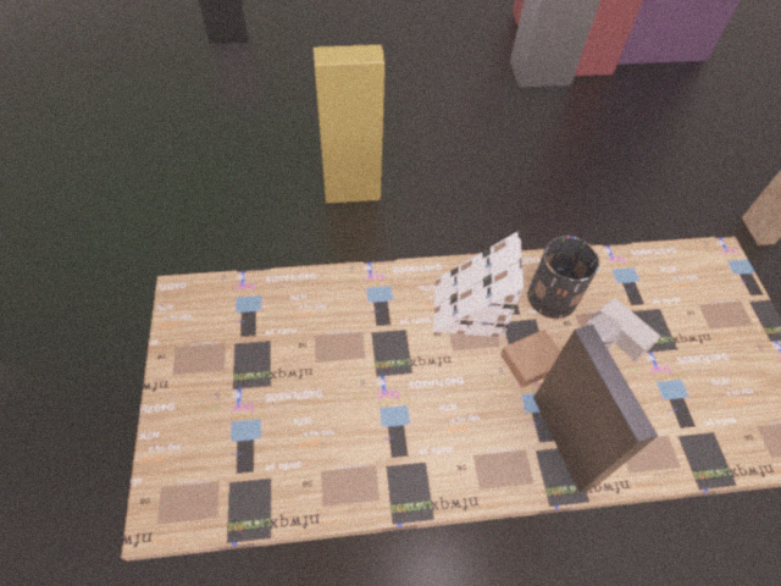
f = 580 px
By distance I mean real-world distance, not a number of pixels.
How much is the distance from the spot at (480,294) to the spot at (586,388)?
264 millimetres.

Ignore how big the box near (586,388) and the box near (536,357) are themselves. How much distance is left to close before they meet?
23 millimetres.

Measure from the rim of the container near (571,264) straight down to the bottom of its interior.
124 millimetres.

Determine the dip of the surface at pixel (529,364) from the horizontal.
0 deg.

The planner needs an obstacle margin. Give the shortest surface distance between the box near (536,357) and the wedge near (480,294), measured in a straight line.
30 millimetres.

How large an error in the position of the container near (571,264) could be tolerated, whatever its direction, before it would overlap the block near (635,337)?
36 millimetres.

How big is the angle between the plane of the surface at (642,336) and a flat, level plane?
1 deg.

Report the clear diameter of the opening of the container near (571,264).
93 millimetres.

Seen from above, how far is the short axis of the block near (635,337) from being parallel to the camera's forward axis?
51 deg.

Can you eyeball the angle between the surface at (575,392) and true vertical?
0 deg.

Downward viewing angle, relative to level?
56 deg.

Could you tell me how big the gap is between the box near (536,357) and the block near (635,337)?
104 millimetres.

